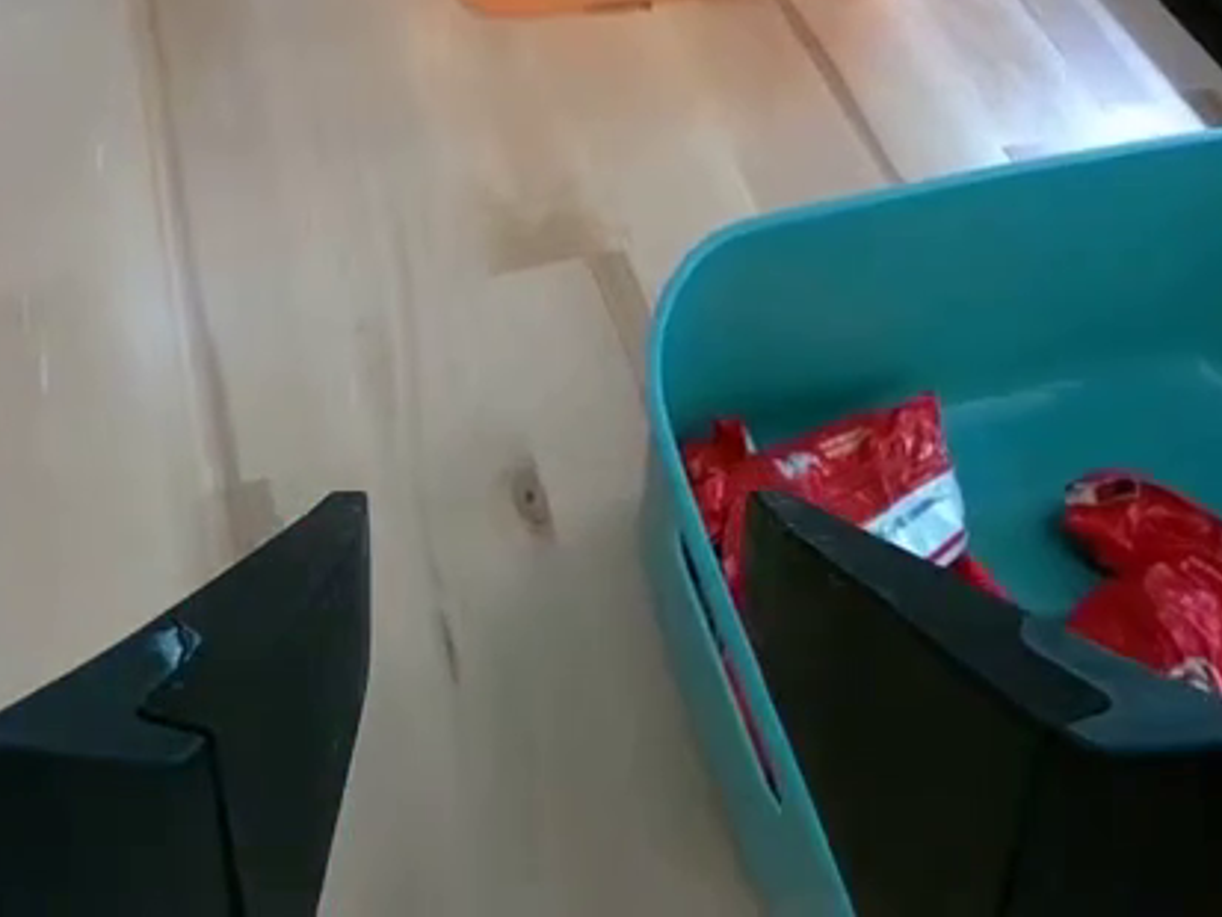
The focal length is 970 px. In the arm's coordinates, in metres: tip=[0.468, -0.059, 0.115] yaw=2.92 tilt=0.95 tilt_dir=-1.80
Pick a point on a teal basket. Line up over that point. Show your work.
Teal basket: pixel (1158, 306)
Spot straight below the gripper: (533, 762)
Offset right in the picture ≈ 0.155 m
Offset up in the picture ≈ 0.102 m
Picture right, in the arm's axes = (cos(yaw), sin(yaw)) = (cos(2.92), sin(2.92)) = (-0.976, 0.220)
Picture up, in the arm's axes = (-sin(yaw), cos(yaw)) = (-0.220, -0.976)
Move = offset right × picture right + offset up × picture up = 0.155 × (-0.976, 0.220) + 0.102 × (-0.220, -0.976) = (-0.174, -0.065) m
Goal = tip + move = (0.468, -0.059) + (-0.174, -0.065) = (0.294, -0.124) m
Distance to move = √((-0.174)² + (-0.065)²) = 0.186 m
Lined up before moving (within 0.02 m)? 0.186 ≥ 0.02, so no
